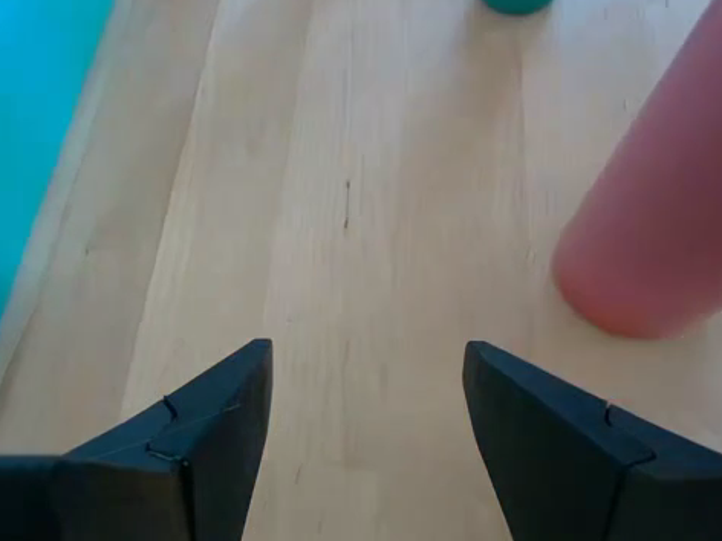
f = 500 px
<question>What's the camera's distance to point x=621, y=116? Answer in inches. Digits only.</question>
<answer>8</answer>
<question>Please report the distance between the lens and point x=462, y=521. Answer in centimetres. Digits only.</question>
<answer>15</answer>
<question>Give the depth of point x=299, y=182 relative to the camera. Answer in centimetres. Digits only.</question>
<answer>20</answer>
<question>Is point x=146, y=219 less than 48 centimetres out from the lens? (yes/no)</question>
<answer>yes</answer>
